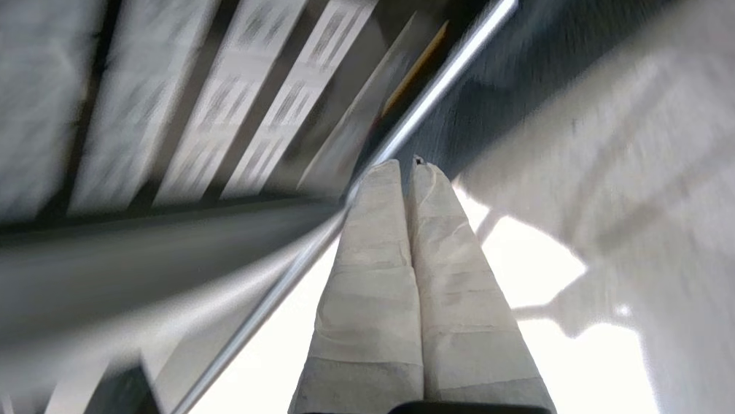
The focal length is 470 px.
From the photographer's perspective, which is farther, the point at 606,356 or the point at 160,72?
the point at 606,356

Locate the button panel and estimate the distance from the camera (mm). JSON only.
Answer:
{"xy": [216, 85], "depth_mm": 104}

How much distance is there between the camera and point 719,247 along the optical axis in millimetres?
136

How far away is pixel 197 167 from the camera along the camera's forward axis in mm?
124

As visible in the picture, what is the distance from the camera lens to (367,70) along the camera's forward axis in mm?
131

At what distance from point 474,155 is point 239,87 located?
10.0 centimetres

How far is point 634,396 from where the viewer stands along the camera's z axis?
0.511 ft

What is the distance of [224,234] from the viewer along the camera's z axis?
148mm

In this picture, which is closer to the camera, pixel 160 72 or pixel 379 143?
pixel 160 72

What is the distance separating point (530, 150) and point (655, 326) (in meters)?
0.07

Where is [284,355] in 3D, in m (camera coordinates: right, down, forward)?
(-0.050, 0.088, 0.280)

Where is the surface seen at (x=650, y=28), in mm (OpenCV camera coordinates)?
(83, -53, 139)

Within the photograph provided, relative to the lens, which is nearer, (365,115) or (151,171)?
(151,171)

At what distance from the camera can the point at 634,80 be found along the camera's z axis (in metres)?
0.14

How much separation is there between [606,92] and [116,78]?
13.8cm

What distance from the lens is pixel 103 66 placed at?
3.34 inches

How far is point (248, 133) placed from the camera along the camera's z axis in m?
0.12
